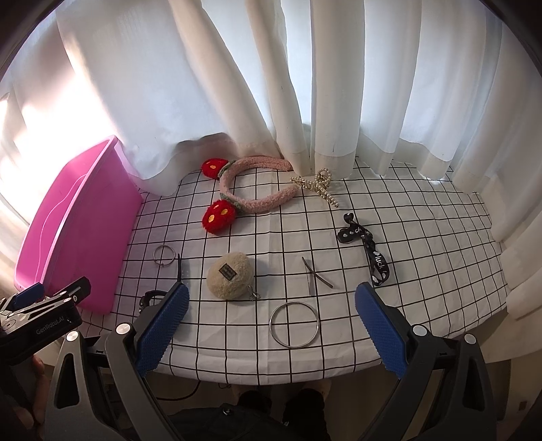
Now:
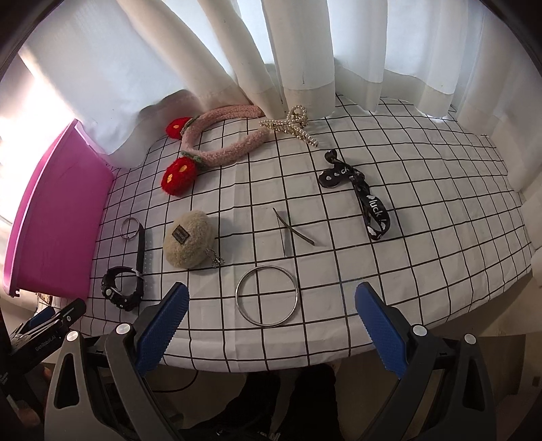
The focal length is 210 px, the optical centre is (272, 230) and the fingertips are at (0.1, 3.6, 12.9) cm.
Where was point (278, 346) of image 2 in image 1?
[301, 363]
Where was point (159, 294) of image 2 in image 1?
[195, 318]
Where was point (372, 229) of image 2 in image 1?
[375, 278]
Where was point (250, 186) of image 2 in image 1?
[282, 236]
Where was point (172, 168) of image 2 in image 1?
[213, 209]
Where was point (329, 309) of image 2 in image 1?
[341, 336]
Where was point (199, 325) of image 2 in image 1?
[235, 346]
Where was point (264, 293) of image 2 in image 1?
[292, 323]
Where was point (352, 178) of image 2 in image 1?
[363, 237]
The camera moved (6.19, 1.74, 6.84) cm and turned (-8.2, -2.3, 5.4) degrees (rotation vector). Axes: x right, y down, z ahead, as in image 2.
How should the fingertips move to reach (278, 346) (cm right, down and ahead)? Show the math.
Same point in image 1: (301, 363)
Lens distortion: too large to triangulate
Estimated depth ≈ 20.5 cm
Right of the camera ≈ 0.7 cm
Down from the camera ≈ 12.7 cm
Offset = (right, down, depth) - fingertips = (0.7, 12.7, 20.5) - (0.1, 3.6, 12.9) = (0.6, 9.1, 7.6) cm
Would the fingertips close on that exact spot? no
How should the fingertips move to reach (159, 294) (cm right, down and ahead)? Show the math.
Same point in image 1: (195, 318)
Lens distortion: too large to triangulate
Estimated depth ≈ 25.4 cm
Right of the camera ≈ -16.0 cm
Down from the camera ≈ 9.0 cm
Offset = (right, down, depth) - fingertips = (-16.0, 9.0, 25.4) - (0.1, 3.6, 12.9) = (-16.1, 5.4, 12.5) cm
Would the fingertips close on that exact spot? no
